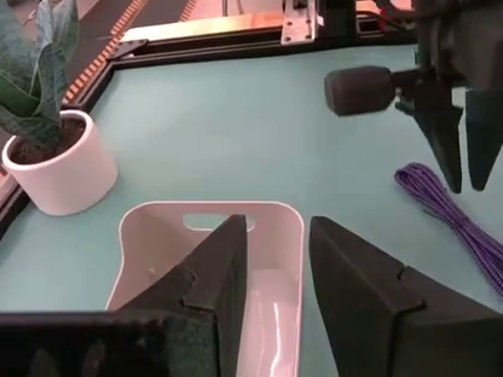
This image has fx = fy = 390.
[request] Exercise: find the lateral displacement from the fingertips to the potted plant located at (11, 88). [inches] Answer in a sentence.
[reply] In the left-right direction, the potted plant located at (11, 88) is displaced from the claw by 9.1 inches left.
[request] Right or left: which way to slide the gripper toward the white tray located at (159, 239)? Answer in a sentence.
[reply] To grasp the white tray located at (159, 239), the jaws have to slide left.
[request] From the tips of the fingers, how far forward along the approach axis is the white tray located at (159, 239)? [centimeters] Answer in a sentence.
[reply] Along where the gripper points, the separation between its tips and the white tray located at (159, 239) is 20.3 centimeters.
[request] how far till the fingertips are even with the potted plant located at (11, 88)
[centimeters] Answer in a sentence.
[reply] Moving straight along its axis, the tool tip reaches the level of the potted plant located at (11, 88) after 27.3 centimeters.
